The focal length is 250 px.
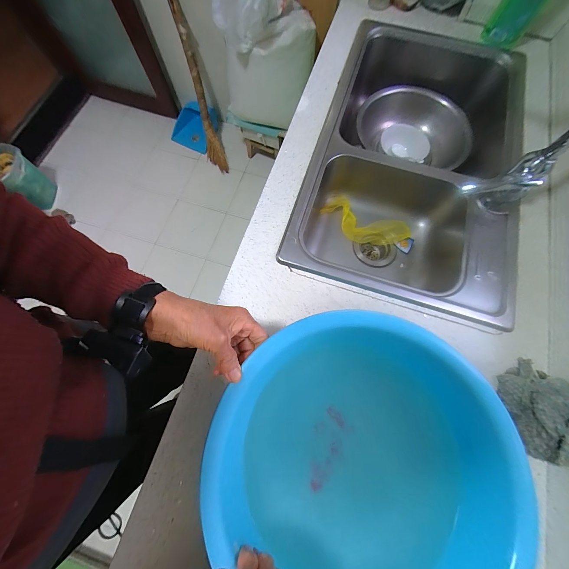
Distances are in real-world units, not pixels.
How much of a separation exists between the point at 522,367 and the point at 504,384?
0.046 meters

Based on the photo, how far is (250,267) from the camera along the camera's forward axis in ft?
1.557

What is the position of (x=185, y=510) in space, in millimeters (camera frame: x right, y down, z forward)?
(-145, 330, 370)

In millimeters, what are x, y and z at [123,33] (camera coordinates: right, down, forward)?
(-718, -1123, 1133)

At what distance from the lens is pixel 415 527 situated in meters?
0.321

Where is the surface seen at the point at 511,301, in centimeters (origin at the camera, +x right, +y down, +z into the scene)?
(40.6, 3.1, 45.2)

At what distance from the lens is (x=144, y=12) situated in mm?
1048

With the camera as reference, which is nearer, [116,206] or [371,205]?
[371,205]

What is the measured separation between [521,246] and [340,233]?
0.355 meters

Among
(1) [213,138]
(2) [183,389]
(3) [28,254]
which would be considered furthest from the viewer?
(1) [213,138]

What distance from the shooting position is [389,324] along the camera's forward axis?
330 millimetres

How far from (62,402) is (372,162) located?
663 mm

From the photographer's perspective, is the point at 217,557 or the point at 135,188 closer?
the point at 217,557

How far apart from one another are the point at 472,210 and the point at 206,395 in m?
0.620

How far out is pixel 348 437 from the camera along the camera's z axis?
385 millimetres

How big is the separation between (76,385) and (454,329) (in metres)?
0.558

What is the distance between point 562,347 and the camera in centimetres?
41.5

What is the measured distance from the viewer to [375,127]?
750mm

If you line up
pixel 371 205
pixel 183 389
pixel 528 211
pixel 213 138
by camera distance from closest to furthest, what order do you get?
pixel 183 389, pixel 528 211, pixel 371 205, pixel 213 138

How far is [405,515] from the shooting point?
33.1 centimetres

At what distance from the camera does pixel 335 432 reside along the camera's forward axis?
38.9cm

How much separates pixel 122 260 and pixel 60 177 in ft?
5.320

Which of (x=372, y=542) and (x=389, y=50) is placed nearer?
(x=372, y=542)
